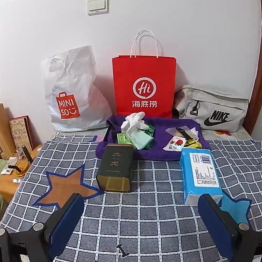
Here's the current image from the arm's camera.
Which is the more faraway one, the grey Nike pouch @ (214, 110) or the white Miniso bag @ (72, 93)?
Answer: the grey Nike pouch
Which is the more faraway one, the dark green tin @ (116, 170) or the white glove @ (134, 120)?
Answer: the white glove
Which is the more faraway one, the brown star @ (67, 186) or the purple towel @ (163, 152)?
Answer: the purple towel
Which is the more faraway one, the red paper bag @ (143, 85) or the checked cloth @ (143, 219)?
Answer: the red paper bag
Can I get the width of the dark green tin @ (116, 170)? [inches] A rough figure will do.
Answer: 3in
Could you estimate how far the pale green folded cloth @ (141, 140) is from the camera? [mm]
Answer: 478mm
